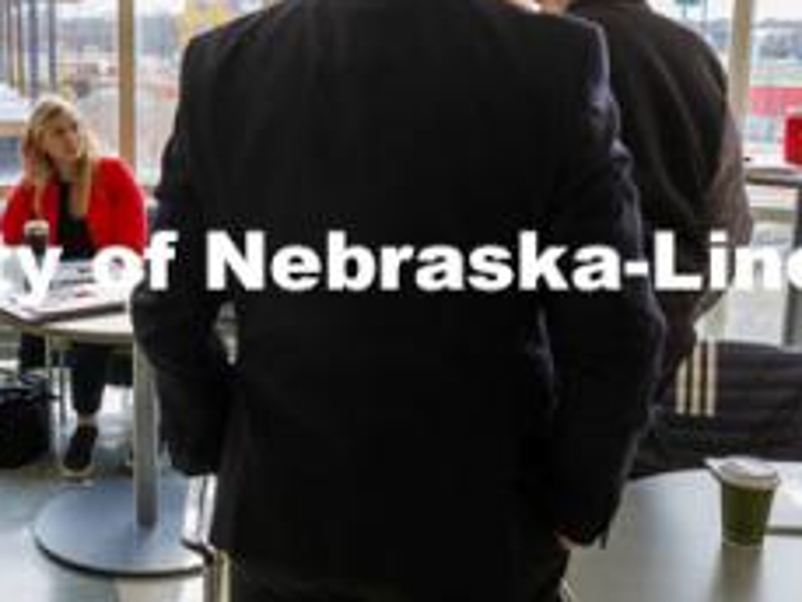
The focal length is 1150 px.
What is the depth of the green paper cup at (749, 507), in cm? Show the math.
Edge pixels: (744, 458), (744, 547)
Actual size ≈ 12.0 cm
Size in the image = 547 − 458 = 89 px
Distance = focal length × actual size ÷ size in the image = 1150 × 12.0 ÷ 89 = 155.1 cm
